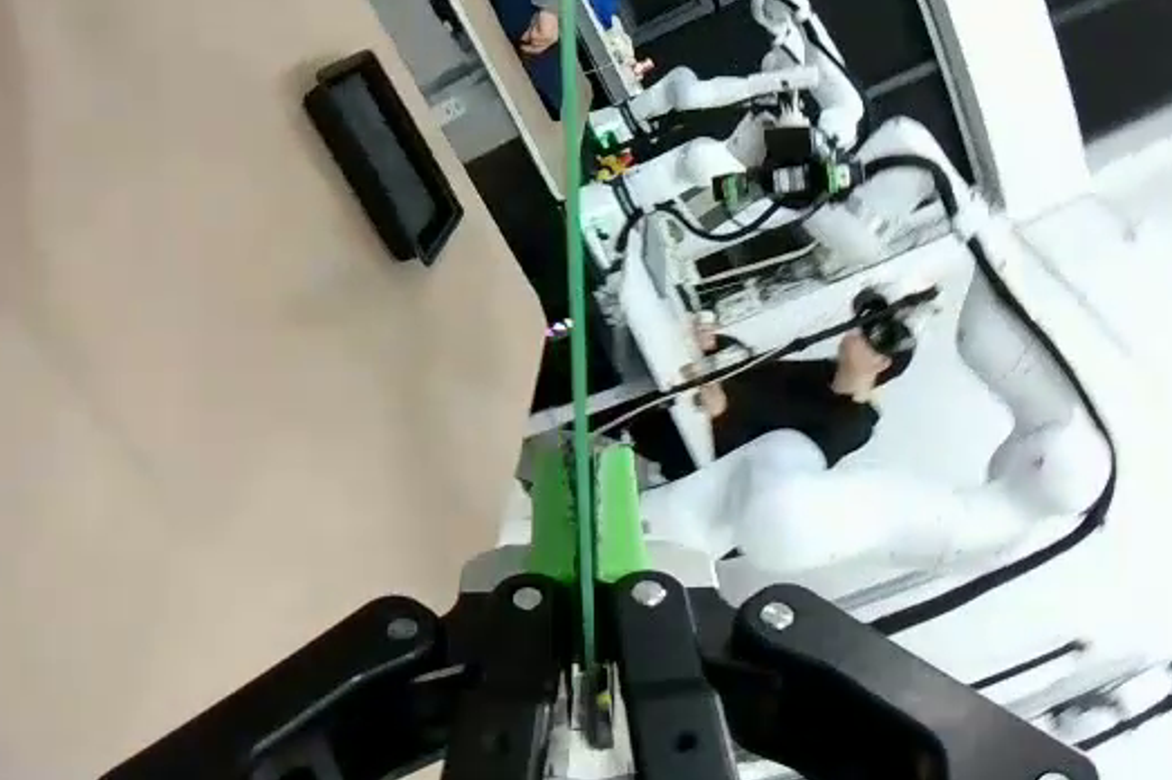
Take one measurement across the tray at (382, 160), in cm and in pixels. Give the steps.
Actual size ~ 18.9 cm
Edge pixels: (330, 65), (438, 251)
Apparent size = sqrt((438 - 330)**2 + (251 - 65)**2) = 215 px
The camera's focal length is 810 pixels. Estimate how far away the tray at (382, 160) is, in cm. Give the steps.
Distance from the camera = focal length * actual size / apparent size = 810 * 18.9 / 215 = 71.2 cm
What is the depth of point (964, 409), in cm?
355.5
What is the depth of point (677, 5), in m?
4.447
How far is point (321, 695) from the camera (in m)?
0.085
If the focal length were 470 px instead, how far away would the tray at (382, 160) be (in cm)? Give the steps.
Distance from the camera = focal length * actual size / apparent size = 470 * 18.9 / 215 = 41.3 cm
